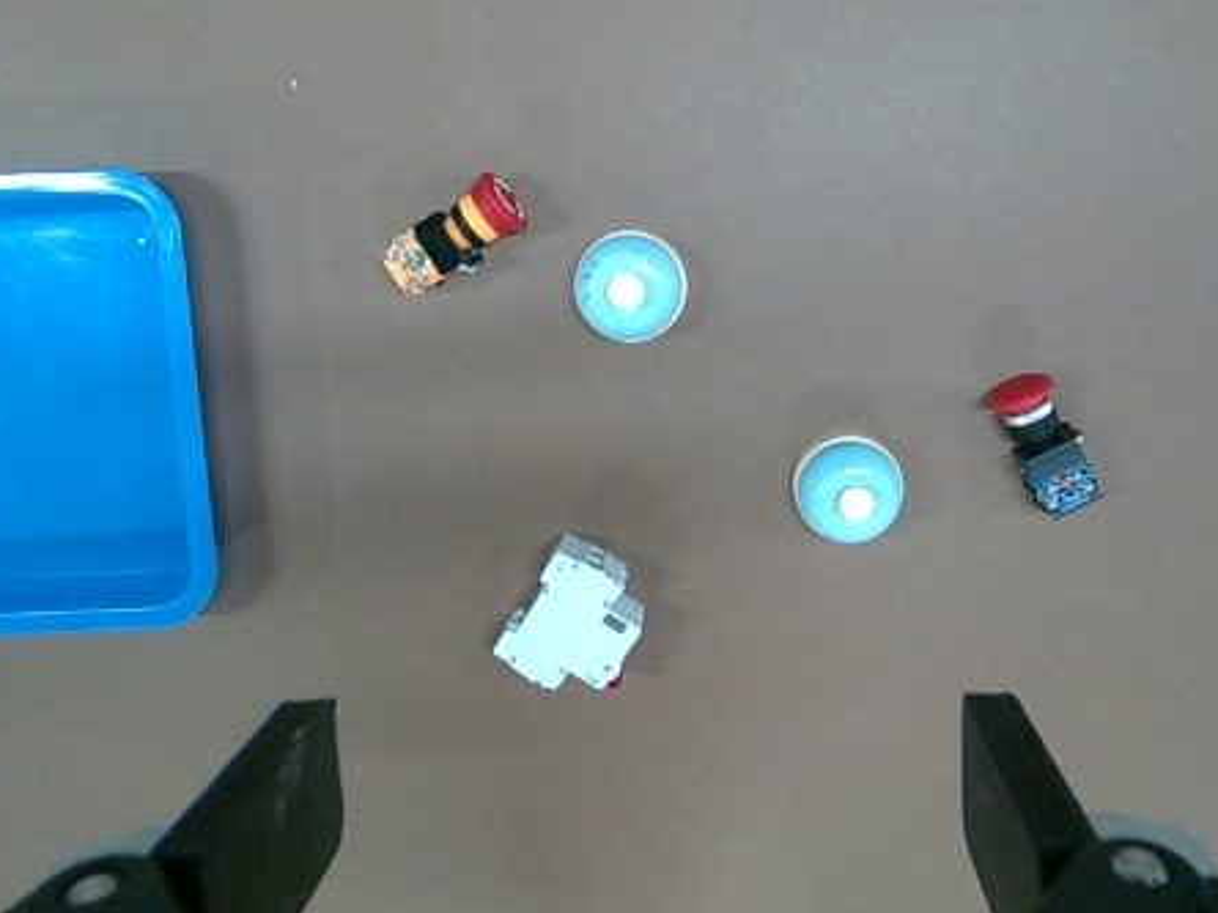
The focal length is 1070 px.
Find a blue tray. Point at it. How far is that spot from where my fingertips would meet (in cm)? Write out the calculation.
Where the fingertips would meet: at (649, 717), depth ≈ 16.4 cm
Blue tray: at (20, 456), depth ≈ 62.5 cm
Forward = object depth - fingertip depth = 62.5 - 16.4 = 46.1 cm
Right of the fingertips ≈ -40.4 cm
Down from the fingertips ≈ 1.5 cm
Straight-line distance = √(forward² + right² + down²) = √(46.1² + (-40.4)² + 1.5²) = 61.3 cm
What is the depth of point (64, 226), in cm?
60.7
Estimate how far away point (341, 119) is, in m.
0.60
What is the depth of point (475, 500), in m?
0.63
